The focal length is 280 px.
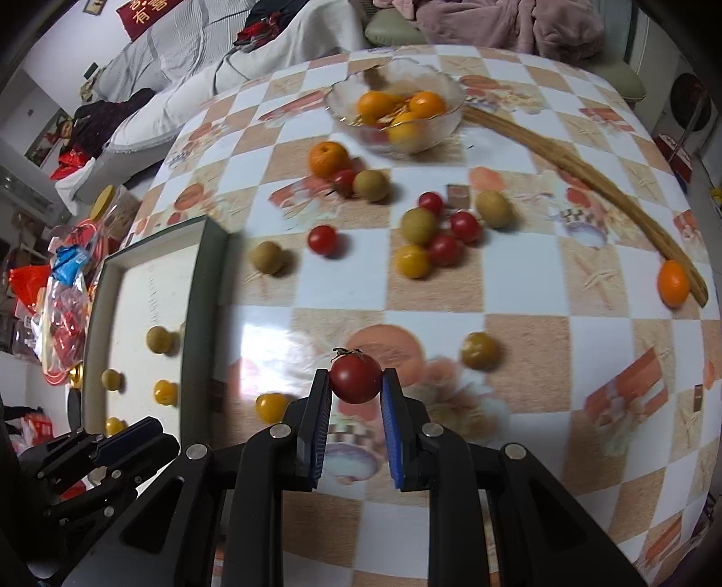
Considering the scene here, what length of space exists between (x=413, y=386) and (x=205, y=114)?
538 millimetres

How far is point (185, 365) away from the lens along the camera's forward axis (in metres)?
0.17

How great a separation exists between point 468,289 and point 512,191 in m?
0.10

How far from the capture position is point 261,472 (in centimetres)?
6.0

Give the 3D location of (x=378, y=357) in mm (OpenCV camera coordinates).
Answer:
(15, 31, 173)

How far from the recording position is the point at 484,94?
0.738 ft

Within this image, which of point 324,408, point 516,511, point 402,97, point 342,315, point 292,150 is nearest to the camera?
point 516,511

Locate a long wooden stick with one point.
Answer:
(586, 176)

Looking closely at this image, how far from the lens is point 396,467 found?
0.234ft

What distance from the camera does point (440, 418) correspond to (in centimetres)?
15.3

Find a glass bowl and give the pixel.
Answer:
(445,118)

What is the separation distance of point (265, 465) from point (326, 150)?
0.729 ft

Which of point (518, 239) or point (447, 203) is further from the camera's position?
point (447, 203)

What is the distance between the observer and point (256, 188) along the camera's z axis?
0.816 feet

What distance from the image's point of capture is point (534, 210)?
0.573 feet

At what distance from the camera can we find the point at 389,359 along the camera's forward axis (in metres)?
0.17

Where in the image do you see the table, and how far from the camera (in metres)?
[432,294], 0.176 metres

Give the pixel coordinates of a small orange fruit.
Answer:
(673, 280)

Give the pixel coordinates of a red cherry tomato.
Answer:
[356,377]

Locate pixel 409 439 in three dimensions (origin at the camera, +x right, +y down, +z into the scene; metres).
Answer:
(0.016, 0.039, 0.075)

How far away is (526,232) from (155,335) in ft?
1.02

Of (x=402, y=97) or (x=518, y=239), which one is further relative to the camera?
(x=402, y=97)
